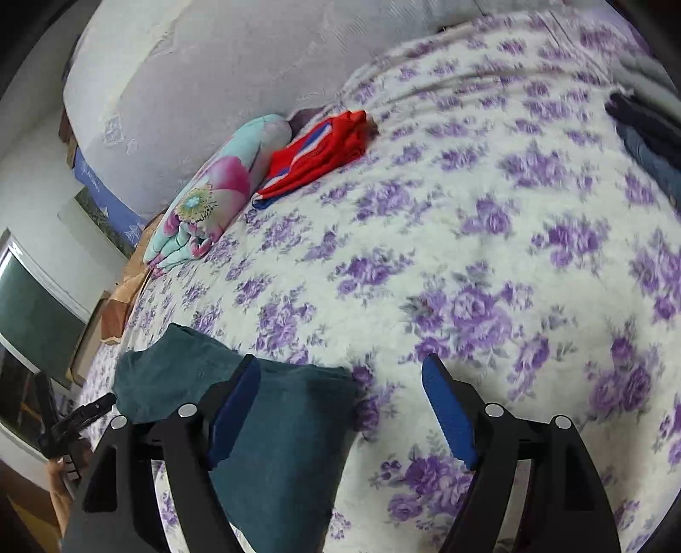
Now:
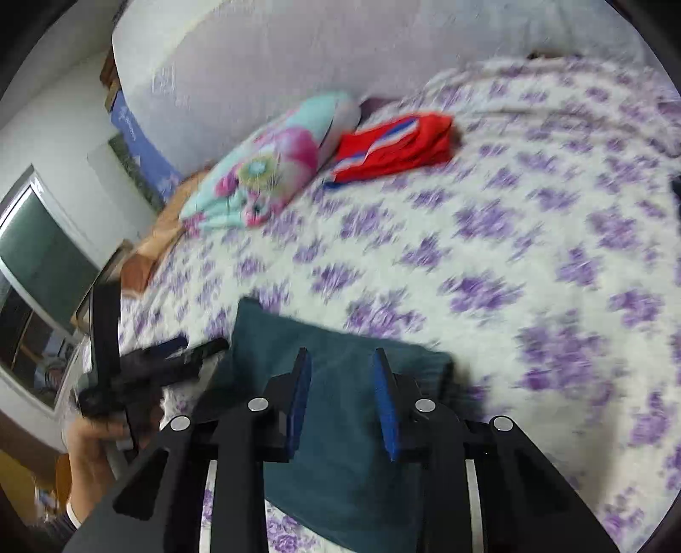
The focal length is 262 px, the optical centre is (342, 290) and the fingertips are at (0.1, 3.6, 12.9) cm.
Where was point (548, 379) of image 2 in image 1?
[445, 348]
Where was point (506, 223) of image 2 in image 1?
[403, 195]
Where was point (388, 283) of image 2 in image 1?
[291, 282]
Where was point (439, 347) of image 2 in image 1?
[324, 334]
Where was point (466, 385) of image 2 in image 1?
[350, 367]
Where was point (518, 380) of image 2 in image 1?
[406, 354]
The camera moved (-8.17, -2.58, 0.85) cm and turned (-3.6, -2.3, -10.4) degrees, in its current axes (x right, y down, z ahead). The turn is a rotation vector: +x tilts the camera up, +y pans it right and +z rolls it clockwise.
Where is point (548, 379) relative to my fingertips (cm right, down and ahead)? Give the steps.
Same point in image 1: (445, 348)
Lens distortion: too large to triangulate
Depth ≈ 12.8 cm
Right of the camera ≈ 13.9 cm
Down from the camera ≈ 6.0 cm
From the fingertips = (right, down, depth) − fingertips = (13.9, 6.0, 12.8) − (0.1, 3.6, 12.9) = (13.8, 2.4, -0.1) cm
If I closed now, would that point be between the fingertips? no
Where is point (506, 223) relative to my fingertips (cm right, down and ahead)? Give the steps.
Same point in image 1: (403, 195)
Lens distortion: too large to triangulate
Depth ≈ 22.3 cm
Right of the camera ≈ 16.8 cm
Down from the camera ≈ -6.8 cm
From the fingertips = (right, down, depth) − fingertips = (16.8, -6.8, 22.3) − (0.1, 3.6, 12.9) = (16.7, -10.4, 9.4) cm
If I closed now, would that point be between the fingertips? no
